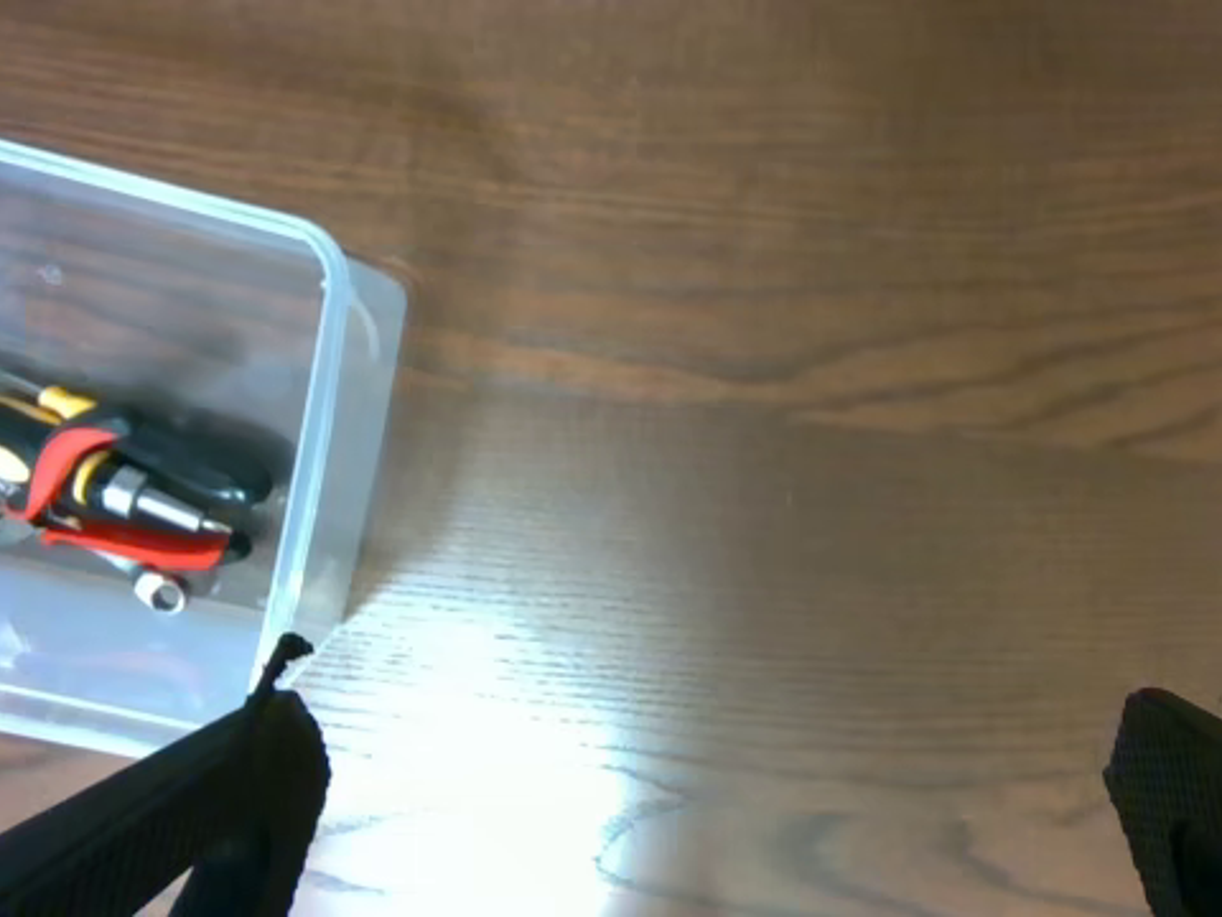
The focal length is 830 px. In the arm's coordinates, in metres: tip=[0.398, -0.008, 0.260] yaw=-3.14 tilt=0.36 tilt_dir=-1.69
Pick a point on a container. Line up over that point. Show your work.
Container: at (166, 296)
Spot straight below the gripper: (686, 487)
Gap right in the picture ≈ -0.223 m
Gap up in the picture ≈ 0.082 m
Picture right, in the arm's axes = (cos(yaw), sin(yaw)) = (cos(-3.14), sin(-3.14)) = (-1.000, -0.002)
Picture up, in the arm's axes = (-sin(yaw), cos(yaw)) = (0.002, -1.000)
Move = gap right × picture right + gap up × picture up = -0.223 × (-1.000, -0.002) + 0.082 × (0.002, -1.000) = (0.223, -0.082) m
Target = tip + move = (0.398, -0.008) + (0.223, -0.082) = (0.621, -0.090) m
Length of the move = √(0.223² + (-0.082)²) = 0.238 m
Lined up before moving (within 0.02 m)? 0.238 ≥ 0.02, so no
